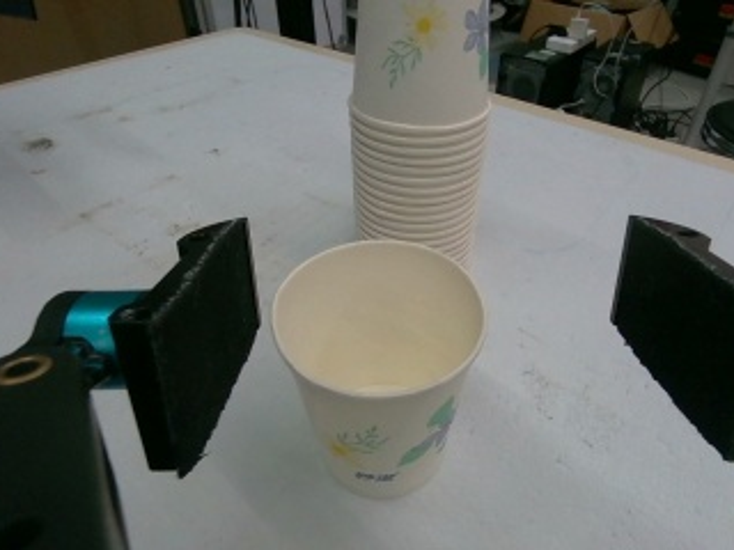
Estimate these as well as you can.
what length is the paper cup seen at (377, 310) -> roughly 9.2 cm
Check whether the paper cup seen at (377, 310) measures more than 5 cm from side to side. Return a boolean. -> true
How far from the camera would you say the top cup seen at (423, 37) is? -> roughly 20.7 cm
